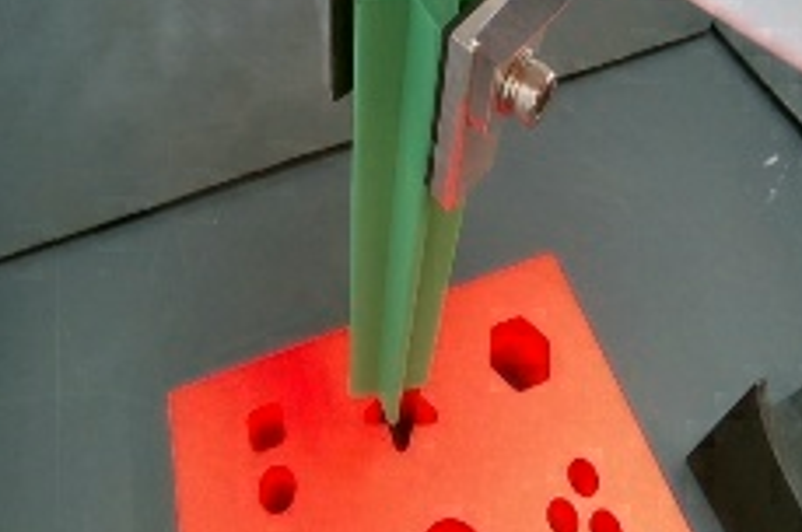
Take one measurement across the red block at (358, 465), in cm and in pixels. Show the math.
Real span ≈ 23.7 cm
Opposite edges: (176, 465), (653, 465)
Span in pixels = 653 - 176 = 477 px
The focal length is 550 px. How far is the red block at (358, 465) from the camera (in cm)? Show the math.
Distance from the camera = focal length · real span / span in pixels = 550 · 23.7 / 477 = 27.3 cm
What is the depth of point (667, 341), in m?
0.363
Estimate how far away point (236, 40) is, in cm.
40.4
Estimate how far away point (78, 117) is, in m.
0.384
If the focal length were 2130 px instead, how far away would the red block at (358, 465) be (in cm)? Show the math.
Distance from the camera = focal length · real span / span in pixels = 2130 · 23.7 / 477 = 105.8 cm
